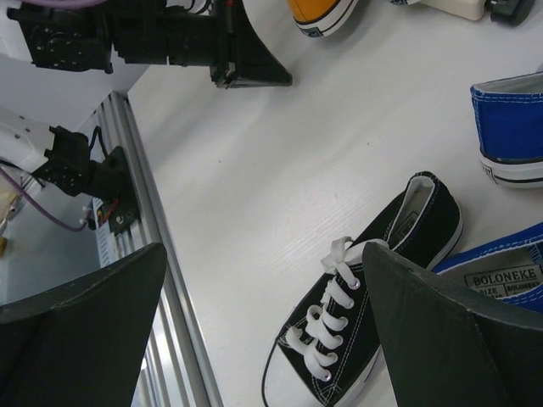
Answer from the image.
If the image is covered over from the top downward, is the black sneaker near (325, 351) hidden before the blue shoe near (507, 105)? no
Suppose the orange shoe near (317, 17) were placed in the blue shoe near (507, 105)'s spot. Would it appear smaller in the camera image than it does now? no
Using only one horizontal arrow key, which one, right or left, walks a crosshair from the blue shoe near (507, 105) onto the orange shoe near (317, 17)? left
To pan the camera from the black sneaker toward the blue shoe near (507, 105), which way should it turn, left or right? right
